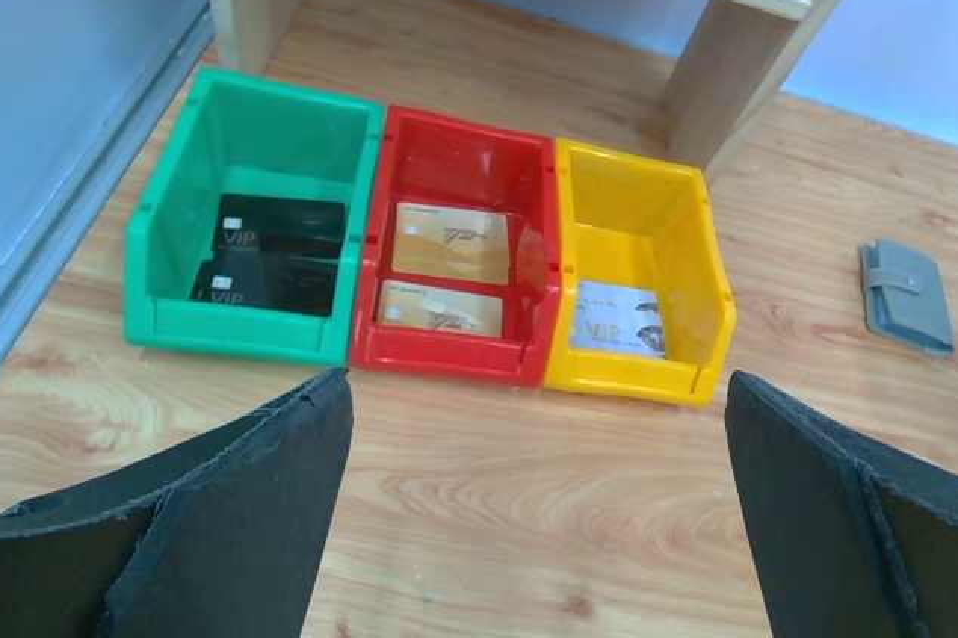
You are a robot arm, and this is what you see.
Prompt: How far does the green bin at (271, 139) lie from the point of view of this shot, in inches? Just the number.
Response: 18.1

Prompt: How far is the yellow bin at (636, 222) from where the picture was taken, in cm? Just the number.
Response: 54.0

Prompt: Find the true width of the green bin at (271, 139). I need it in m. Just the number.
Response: 0.123

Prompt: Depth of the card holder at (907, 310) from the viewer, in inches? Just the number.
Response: 22.5

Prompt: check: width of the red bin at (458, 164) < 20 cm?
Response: Yes

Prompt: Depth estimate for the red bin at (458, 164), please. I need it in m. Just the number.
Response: 0.485

